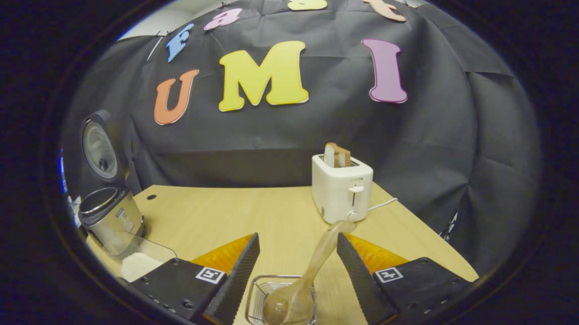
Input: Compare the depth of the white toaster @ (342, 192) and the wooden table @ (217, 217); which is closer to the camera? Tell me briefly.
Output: Looks like the white toaster.
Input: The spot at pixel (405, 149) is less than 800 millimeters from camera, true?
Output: Yes
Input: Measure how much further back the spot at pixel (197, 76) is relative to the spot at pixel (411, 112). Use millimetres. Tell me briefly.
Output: 139 millimeters, approximately.
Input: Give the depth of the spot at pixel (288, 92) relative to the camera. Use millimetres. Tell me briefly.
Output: 518 millimeters, roughly.
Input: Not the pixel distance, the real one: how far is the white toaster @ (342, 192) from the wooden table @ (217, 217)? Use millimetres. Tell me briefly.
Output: roughly 363 millimeters
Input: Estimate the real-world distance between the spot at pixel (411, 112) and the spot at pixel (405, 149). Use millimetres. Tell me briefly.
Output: Best guess: 161 millimeters.
